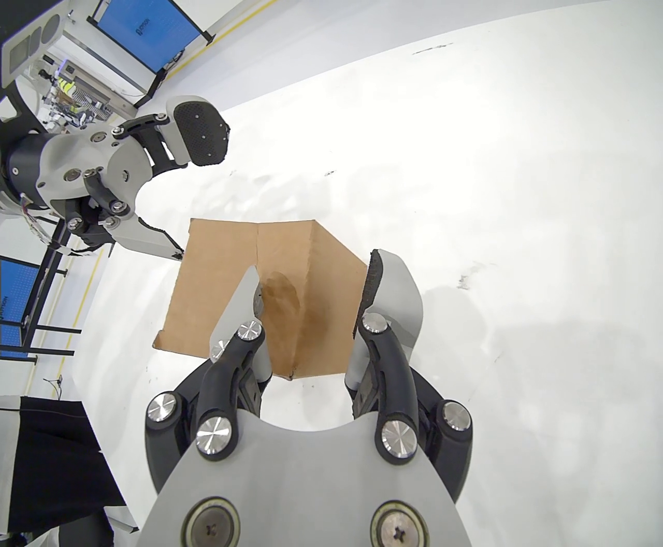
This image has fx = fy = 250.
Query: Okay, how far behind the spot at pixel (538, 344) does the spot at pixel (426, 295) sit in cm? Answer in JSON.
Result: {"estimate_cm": 4.1}
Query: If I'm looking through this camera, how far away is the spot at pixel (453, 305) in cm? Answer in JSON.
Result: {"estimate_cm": 15.2}
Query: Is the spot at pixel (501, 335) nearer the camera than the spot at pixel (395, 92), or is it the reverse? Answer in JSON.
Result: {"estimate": "spot at pixel (501, 335)"}
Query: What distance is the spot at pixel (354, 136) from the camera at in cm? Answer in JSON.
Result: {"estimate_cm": 24.1}
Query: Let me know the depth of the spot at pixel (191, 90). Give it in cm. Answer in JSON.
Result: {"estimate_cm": 248.9}
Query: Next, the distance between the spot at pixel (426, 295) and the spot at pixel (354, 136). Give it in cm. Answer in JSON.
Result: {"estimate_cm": 17.1}
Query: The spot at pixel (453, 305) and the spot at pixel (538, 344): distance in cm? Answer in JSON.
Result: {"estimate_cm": 4.7}
